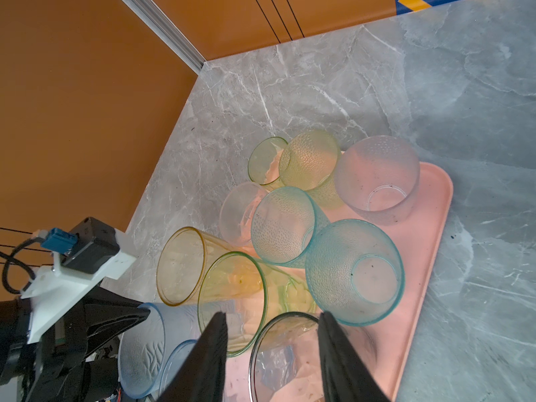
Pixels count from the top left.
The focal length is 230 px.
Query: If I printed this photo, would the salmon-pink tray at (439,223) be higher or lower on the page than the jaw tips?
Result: higher
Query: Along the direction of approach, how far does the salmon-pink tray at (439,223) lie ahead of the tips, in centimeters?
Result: around 16 cm
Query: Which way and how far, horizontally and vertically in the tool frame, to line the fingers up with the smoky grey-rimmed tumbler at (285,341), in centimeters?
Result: right by 1 cm, then down by 10 cm
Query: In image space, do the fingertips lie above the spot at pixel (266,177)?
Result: no
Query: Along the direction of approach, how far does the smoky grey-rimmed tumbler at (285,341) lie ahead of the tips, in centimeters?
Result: around 6 cm
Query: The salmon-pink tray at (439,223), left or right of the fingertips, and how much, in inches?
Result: right by 7 in
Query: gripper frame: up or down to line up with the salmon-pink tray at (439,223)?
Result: down
